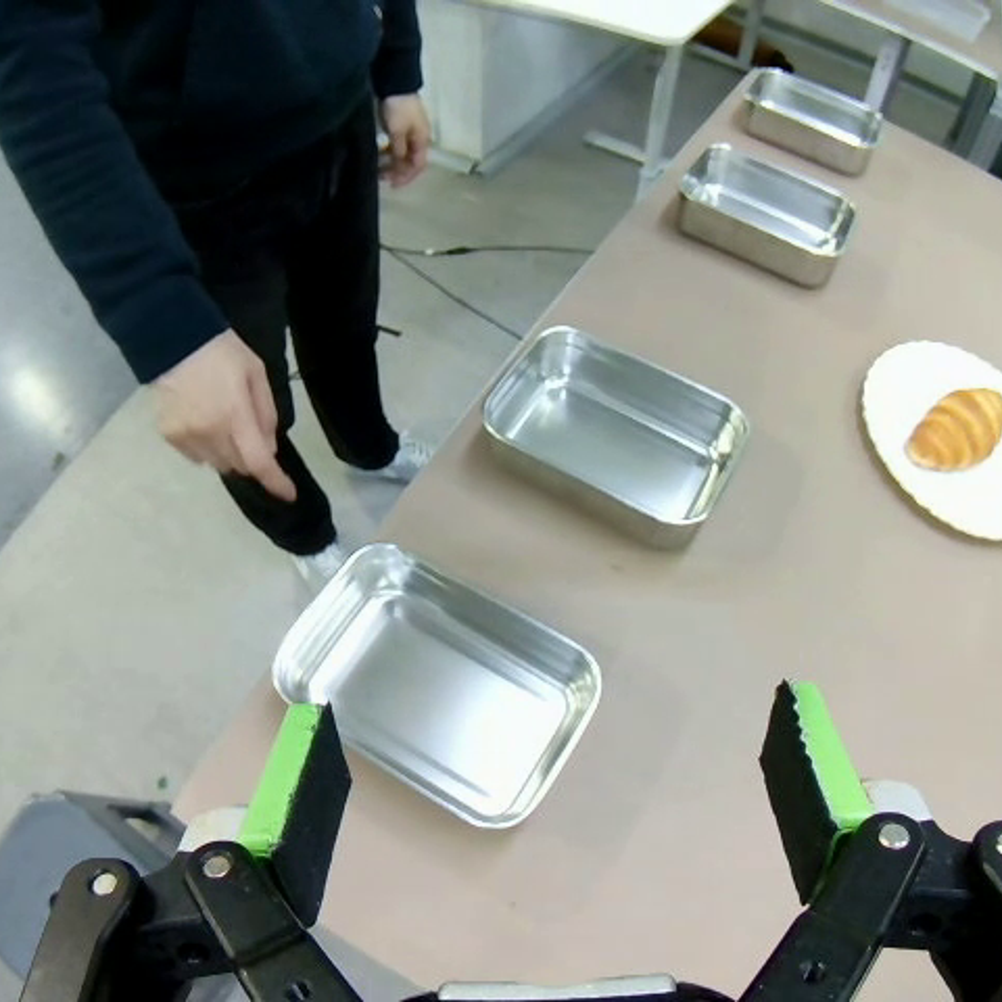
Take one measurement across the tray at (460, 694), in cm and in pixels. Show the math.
Actual size ≈ 13.0 cm
Edges: (383, 767), (487, 598)
Size in pixels = √((487 − 383)² + (767 − 598)²) = 198 px
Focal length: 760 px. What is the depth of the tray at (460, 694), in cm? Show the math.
Distance = focal length × actual size ÷ size in pixels = 760 × 13.0 ÷ 198 = 49.9 cm
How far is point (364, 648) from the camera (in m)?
0.515
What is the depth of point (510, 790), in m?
0.467
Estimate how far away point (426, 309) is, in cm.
190.0
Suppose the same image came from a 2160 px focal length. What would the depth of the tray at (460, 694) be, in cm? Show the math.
Distance = focal length × actual size ÷ size in pixels = 2160 × 13.0 ÷ 198 = 141.8 cm
